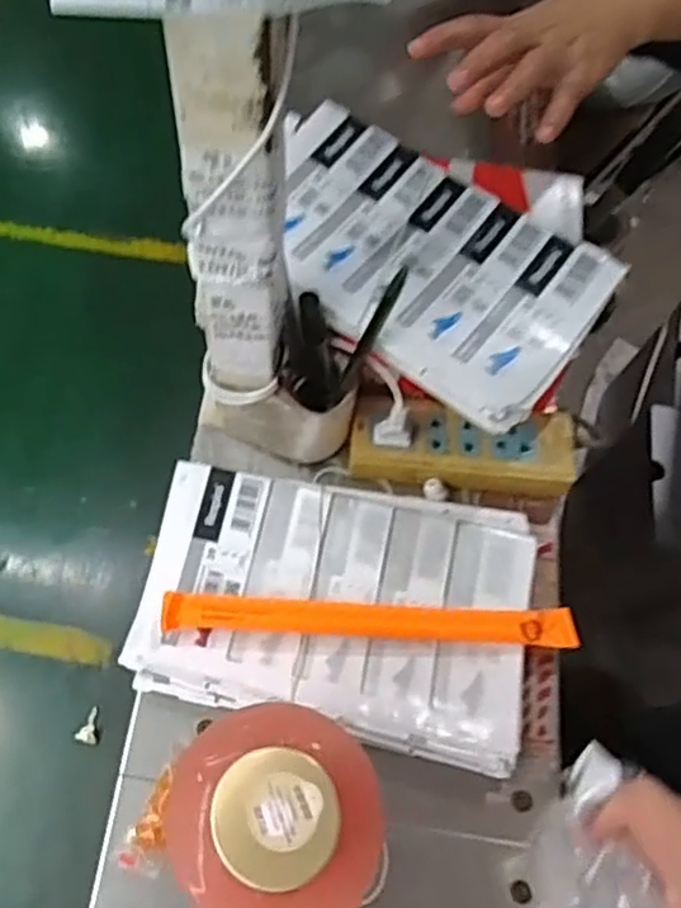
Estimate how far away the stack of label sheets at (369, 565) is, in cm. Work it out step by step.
Endpoints: (150, 562), (522, 654)
Real span ≈ 25.1 cm
Apparent span = sqrt((522 - 150)^2 + (654 - 562)^2) = 383 px
Focal length ≈ 800 px
Distance = focal length * real span / apparent span = 800 * 25.1 / 383 = 52.4 cm
